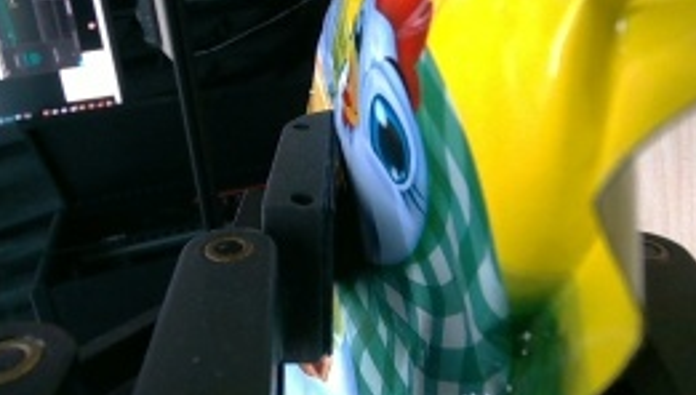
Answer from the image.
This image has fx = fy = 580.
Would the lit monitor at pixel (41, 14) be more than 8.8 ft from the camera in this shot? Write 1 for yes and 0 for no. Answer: 0
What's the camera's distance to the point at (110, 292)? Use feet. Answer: 5.0 ft
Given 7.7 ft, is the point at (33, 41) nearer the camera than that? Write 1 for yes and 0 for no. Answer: 1
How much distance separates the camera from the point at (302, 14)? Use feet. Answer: 6.2 ft
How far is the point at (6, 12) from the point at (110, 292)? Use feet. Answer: 2.5 ft
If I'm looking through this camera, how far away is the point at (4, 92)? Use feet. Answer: 4.9 ft
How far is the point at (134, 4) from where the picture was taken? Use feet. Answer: 5.3 ft
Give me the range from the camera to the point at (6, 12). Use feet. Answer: 4.7 ft
